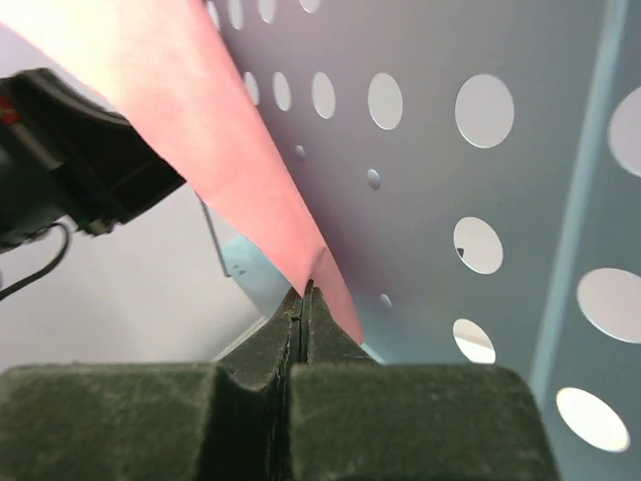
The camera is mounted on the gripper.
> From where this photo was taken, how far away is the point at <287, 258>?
144 mm.
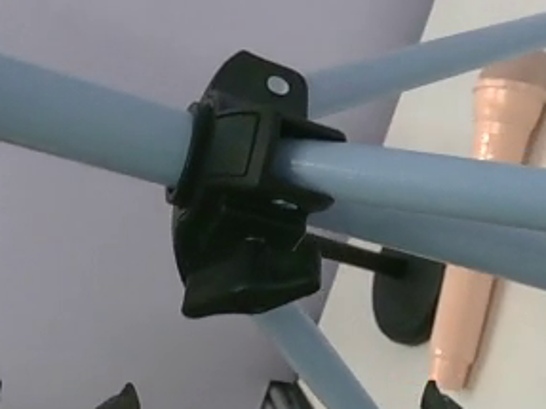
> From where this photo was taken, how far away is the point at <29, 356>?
754 mm.
